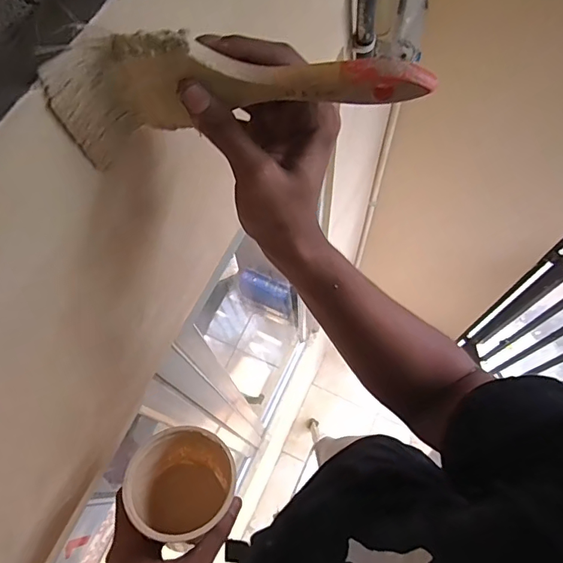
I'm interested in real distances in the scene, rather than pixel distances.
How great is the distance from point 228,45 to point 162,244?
0.19 m

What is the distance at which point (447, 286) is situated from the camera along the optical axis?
5.816 feet

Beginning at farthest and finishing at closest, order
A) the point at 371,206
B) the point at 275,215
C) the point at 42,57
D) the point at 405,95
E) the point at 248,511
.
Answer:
the point at 248,511 > the point at 371,206 > the point at 275,215 > the point at 405,95 > the point at 42,57

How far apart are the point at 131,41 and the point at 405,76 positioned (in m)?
0.14

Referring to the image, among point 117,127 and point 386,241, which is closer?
point 117,127

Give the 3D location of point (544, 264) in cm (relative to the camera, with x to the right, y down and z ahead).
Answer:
(89.1, -5.8, 156.8)

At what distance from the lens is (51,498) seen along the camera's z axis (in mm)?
376

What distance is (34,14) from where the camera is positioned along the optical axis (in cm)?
25.1

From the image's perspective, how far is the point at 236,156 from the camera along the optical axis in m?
0.27

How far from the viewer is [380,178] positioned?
62.10 inches

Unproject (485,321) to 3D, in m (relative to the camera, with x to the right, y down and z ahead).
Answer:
(0.928, 0.181, 2.102)

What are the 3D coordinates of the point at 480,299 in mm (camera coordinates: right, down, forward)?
(753, 67, 1745)

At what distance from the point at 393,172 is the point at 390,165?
3.1 cm

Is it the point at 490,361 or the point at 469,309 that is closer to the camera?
the point at 469,309

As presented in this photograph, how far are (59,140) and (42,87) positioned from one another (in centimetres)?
2.8

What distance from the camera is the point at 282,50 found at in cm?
25.3

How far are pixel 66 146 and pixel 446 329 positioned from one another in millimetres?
1920

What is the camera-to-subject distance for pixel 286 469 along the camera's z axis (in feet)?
7.79

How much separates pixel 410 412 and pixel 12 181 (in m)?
0.37

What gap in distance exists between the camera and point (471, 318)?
1.87m

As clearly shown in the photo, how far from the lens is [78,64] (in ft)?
0.75

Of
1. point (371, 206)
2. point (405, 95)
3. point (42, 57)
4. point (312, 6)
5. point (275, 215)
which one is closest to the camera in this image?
point (42, 57)

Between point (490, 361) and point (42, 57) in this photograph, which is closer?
point (42, 57)
